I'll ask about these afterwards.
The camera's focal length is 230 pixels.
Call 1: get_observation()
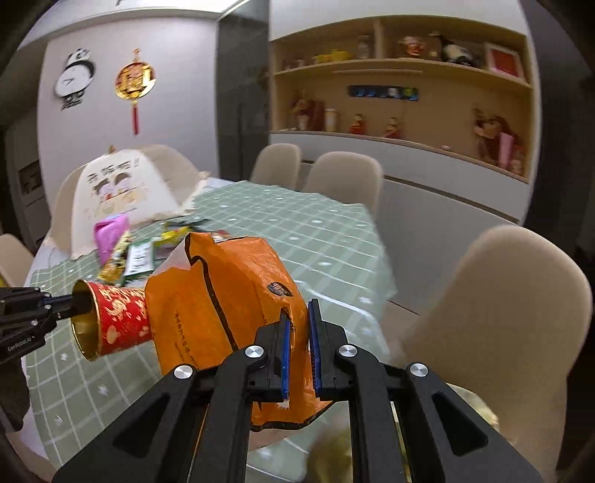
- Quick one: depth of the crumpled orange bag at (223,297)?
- 13.0 cm
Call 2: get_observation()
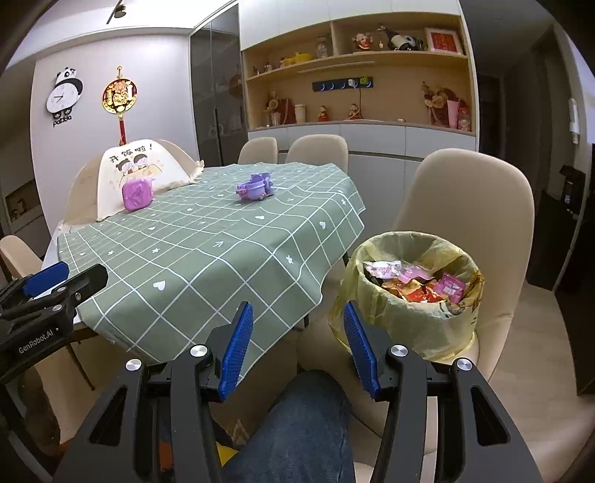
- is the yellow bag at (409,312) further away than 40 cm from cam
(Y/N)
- N
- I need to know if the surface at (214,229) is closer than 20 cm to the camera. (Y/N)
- N
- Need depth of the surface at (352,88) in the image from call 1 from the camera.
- 124.9 cm
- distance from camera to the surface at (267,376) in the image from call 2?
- 85.4 cm
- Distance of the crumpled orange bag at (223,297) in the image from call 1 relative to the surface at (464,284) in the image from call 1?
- 48.5 cm
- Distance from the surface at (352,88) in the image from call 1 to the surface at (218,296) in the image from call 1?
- 163.5 cm
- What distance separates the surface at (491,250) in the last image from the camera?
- 42.7 cm
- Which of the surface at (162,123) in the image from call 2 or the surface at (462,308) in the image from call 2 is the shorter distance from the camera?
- the surface at (462,308) in the image from call 2
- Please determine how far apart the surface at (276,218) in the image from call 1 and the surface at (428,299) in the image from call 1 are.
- 108.3 cm
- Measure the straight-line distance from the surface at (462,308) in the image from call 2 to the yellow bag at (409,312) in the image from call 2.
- 7.6 cm
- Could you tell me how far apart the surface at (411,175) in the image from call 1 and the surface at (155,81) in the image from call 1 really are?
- 220.3 cm
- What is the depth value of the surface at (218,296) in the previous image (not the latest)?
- 13.1 cm
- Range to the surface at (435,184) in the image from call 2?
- 53.8 cm
